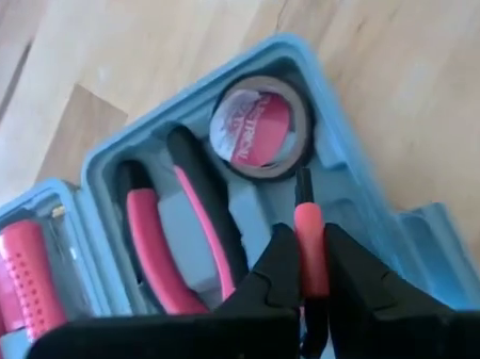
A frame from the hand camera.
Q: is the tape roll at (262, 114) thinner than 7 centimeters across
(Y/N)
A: Y
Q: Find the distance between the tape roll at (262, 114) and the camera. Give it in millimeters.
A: 137
